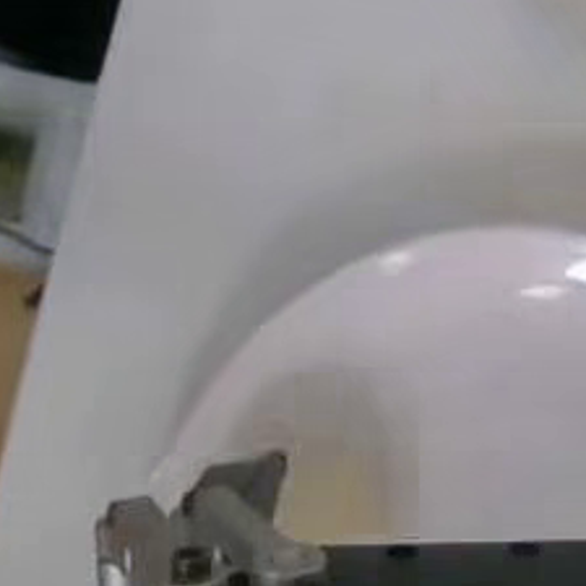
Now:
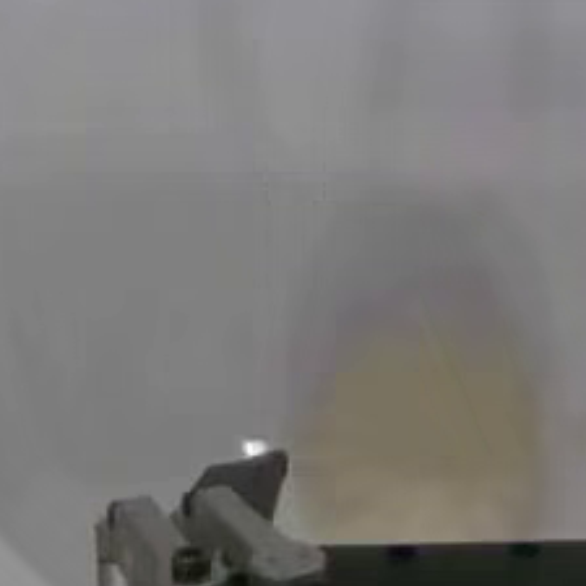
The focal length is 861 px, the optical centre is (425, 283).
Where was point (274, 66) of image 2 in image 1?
[450, 471]
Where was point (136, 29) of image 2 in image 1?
[356, 425]
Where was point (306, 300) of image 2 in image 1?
out of view
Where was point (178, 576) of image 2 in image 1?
on the gripper
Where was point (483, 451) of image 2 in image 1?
out of view
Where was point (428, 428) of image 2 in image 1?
out of view
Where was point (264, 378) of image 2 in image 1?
out of view
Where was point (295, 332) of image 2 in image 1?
out of view
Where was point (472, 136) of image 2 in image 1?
out of view
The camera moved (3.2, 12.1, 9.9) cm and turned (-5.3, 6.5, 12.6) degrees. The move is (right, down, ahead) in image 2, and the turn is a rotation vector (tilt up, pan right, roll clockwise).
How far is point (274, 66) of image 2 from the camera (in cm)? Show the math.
In image 1: (450, 471)
Lens distortion: small
Without the rotation = (450, 471) rotated by (5.3, -6.5, -12.6) degrees = (384, 390)
Parallax in y = 390 - 66 = 324 px
Pixels from centre = 390 - 283 = 107 px
Depth = (focal length * move down - pixels from centre * move ahead) / parallax = (861 * 12.1 - 107 * 9.9) / 324 = (10418.1 - 1059.3) / 324 = 9358.8 / 324 = 28.9 cm
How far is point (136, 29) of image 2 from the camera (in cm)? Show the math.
In image 1: (356, 425)
Lens distortion: small
Without the rotation = (356, 425) rotated by (5.3, -6.5, -12.6) degrees = (283, 368)
Parallax in y = 368 - 29 = 339 px
Pixels from centre = 368 - 283 = 85 px
Depth = (focal length * move down - pixels from centre * move ahead) / parallax = (861 * 12.1 - 85 * 9.9) / 339 = (10418.1 - 841.5) / 339 = 9576.6 / 339 = 28.2 cm
